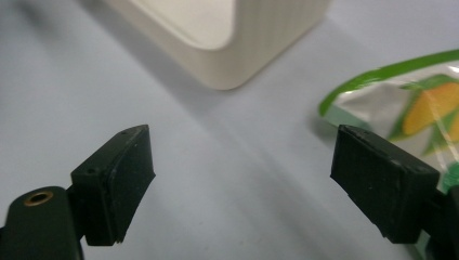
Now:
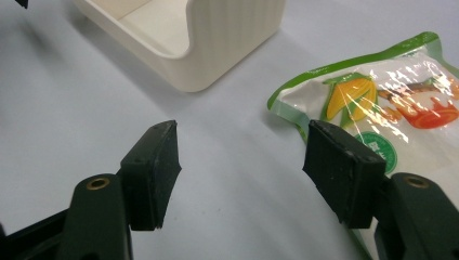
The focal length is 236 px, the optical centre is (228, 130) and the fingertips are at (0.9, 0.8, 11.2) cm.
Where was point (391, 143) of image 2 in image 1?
out of view
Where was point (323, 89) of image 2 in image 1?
[399, 95]
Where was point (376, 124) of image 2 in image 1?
out of view
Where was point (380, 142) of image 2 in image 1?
out of view
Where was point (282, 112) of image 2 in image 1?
[338, 120]
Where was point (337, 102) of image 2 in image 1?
[422, 114]
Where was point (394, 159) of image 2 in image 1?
out of view
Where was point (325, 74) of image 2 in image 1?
[399, 75]
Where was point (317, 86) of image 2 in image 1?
[391, 91]
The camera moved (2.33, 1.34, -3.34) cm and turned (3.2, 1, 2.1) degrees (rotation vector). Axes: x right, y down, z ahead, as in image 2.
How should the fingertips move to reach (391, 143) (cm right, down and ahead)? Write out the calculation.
In image 1: out of view, so can't triangulate
Estimated depth: about 13.4 cm
Right of the camera = (x - centre x) * depth / focal length = (391 - 228) * 13.4 / 236 = 9.3 cm
Down from the camera = (y - centre y) * depth / focal length = (143 - 130) * 13.4 / 236 = 0.7 cm
Offset = (right, down, depth) - fingertips = (9.3, 0.7, 13.4) - (0.9, 0.8, 11.2) = (8.4, -0.1, 2.2) cm
If I closed now, would that point be between the fingertips? no
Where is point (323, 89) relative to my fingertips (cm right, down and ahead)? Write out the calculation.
In image 1: (399, 95)
Lens distortion: small
Without the rotation = (399, 95) rotated by (-3.2, -1, -2.1) degrees = (390, 103)
Parallax in x = 390 - 323 = 67 px
Pixels from centre = 390 - 228 = 162 px
Depth = (focal length * move right - pixels from centre * move ahead) / parallax = (236 * 2.33 - 162 * (-3.34)) / 67 = (549.88 - (-541.08)) / 67 = 1090.96 / 67 = 16.3 cm
Right of the camera = (x - centre x) * depth / focal length = (323 - 228) * 16.3 / 236 = 6.6 cm
Down from the camera = (y - centre y) * depth / focal length = (89 - 130) * 16.3 / 236 = -2.8 cm
Offset = (right, down, depth) - fingertips = (6.6, -2.8, 16.3) - (0.9, 0.8, 11.2) = (5.7, -3.6, 5.1) cm
If I closed now, would that point be between the fingertips? no
